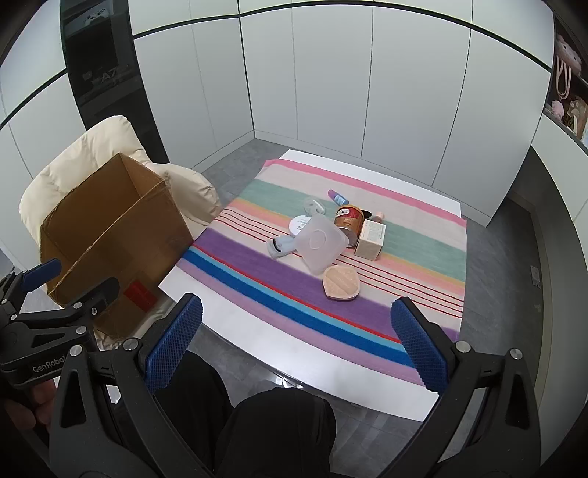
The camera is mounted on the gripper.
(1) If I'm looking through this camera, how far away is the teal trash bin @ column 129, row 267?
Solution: not in this picture
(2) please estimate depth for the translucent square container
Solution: 15.2 inches
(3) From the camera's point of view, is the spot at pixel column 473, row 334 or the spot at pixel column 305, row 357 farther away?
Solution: the spot at pixel column 473, row 334
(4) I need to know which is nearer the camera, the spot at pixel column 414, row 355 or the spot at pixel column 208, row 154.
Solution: the spot at pixel column 414, row 355
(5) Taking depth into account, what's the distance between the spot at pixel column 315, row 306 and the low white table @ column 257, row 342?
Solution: 4.4 inches
